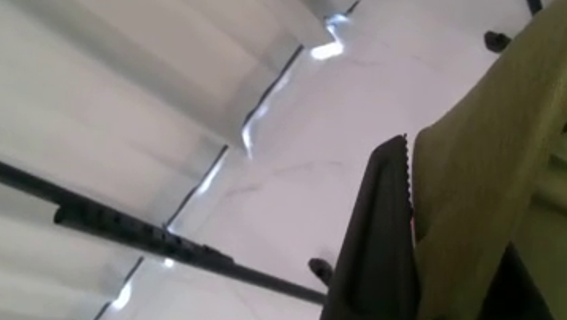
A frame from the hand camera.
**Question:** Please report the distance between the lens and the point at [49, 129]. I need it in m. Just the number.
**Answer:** 1.34

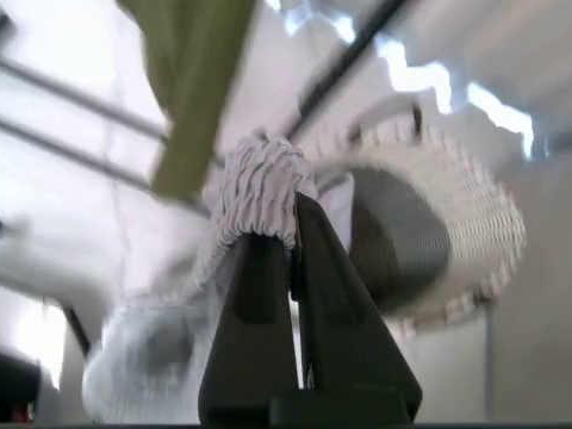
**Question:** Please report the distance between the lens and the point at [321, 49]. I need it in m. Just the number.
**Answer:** 1.26

